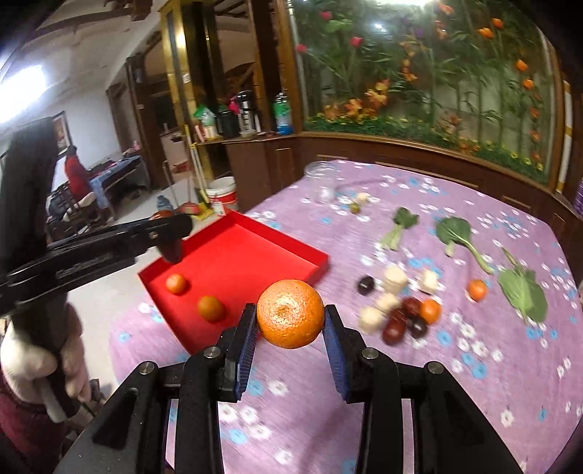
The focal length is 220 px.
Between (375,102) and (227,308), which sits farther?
(375,102)

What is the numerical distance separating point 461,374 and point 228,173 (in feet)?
7.850

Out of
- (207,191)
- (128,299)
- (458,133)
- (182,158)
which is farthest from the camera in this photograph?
(182,158)

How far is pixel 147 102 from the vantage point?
8.008 feet

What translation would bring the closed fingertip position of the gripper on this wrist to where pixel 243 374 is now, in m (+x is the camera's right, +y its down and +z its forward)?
(-0.018, 0.011, -0.053)

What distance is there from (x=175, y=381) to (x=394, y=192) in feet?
1.974

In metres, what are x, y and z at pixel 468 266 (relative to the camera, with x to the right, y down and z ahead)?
(0.321, 0.026, 0.302)

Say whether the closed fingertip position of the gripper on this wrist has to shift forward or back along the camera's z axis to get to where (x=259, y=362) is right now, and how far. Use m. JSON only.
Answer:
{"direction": "forward", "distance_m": 0.115}

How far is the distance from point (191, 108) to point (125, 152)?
292.8 centimetres

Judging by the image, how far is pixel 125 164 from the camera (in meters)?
2.703

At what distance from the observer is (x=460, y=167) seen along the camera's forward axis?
0.929m

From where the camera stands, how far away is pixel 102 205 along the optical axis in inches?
96.98

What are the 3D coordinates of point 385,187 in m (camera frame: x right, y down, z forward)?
(0.267, -0.174, 0.555)

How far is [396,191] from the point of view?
540 mm

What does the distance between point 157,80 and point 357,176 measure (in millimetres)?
4263

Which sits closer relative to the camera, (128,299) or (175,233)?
(175,233)

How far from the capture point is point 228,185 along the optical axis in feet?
6.321

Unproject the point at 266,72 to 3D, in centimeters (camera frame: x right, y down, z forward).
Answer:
(-15.6, -131.6, 125.4)

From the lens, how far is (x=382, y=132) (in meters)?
1.147

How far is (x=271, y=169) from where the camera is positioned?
5.176ft

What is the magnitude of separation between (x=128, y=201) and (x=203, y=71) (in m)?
2.730

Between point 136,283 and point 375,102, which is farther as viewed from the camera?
point 136,283

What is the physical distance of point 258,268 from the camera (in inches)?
14.41

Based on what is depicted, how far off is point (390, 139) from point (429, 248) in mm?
1064

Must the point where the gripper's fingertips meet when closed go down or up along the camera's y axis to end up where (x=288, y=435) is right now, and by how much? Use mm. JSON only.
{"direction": "down", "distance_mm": 150}

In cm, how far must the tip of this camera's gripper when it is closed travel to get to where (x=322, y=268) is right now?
20.6

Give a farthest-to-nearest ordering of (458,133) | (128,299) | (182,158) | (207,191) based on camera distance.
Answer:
(182,158) → (207,191) → (128,299) → (458,133)
